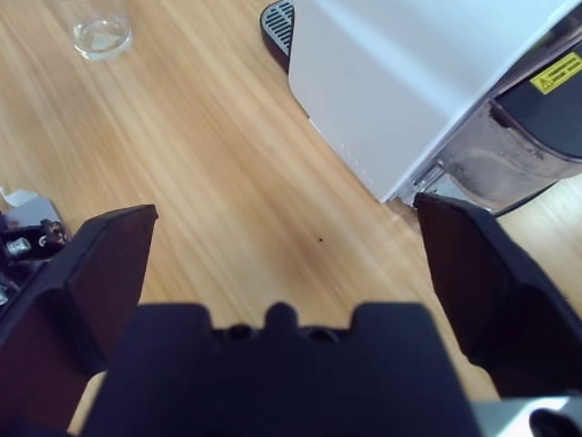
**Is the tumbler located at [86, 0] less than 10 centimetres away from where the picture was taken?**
Nope.

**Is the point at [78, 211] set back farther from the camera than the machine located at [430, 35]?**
Yep.

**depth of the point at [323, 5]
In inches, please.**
11 inches, roughly.

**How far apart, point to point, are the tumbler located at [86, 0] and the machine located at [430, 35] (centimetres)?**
About 32 centimetres, straight-line.

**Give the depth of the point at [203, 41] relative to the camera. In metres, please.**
Somewhere near 0.41 metres.

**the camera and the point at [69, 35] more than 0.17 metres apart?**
Yep.

